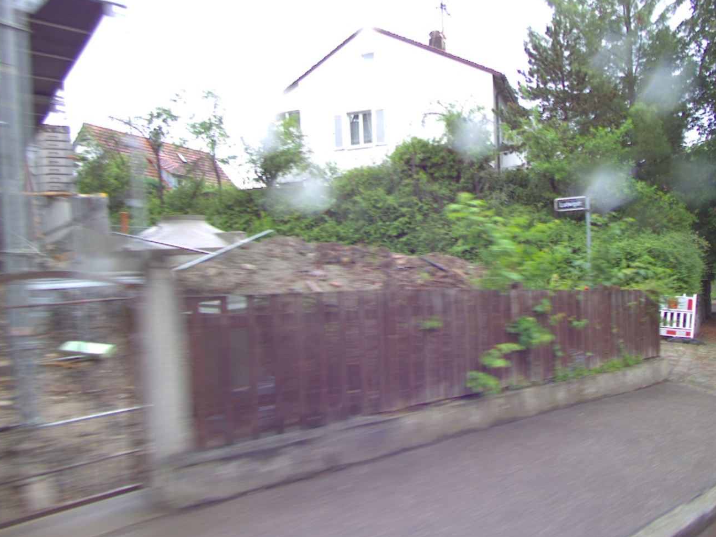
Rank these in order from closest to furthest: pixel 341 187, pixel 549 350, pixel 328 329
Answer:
pixel 328 329 < pixel 549 350 < pixel 341 187

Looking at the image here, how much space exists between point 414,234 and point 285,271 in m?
9.18

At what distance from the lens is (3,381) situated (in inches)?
244

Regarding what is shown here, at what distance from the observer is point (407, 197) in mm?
16361

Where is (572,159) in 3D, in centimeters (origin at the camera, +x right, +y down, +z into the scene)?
(569, -277, 1443)

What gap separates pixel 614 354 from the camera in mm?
6554

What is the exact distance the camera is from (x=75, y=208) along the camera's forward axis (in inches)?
499

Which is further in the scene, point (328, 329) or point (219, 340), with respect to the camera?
point (328, 329)

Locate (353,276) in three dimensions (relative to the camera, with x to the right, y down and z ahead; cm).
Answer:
(-5, 10, 691)

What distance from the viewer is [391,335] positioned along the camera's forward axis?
16.1 feet

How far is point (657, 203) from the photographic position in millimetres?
14444

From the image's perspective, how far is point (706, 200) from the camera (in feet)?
52.3

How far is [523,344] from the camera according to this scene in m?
4.73

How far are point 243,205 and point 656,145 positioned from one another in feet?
43.8

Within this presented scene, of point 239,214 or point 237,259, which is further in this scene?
point 239,214

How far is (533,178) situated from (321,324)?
1227 cm

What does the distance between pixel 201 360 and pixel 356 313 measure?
7.06 feet

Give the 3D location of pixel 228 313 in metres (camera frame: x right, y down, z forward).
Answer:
(-0.79, 0.26, 3.37)

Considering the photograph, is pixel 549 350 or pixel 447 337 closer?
pixel 447 337

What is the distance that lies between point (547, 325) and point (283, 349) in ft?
8.94

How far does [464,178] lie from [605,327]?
32.8ft

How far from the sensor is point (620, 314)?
670 cm

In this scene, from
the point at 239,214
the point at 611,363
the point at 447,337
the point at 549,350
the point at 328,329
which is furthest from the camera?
the point at 239,214
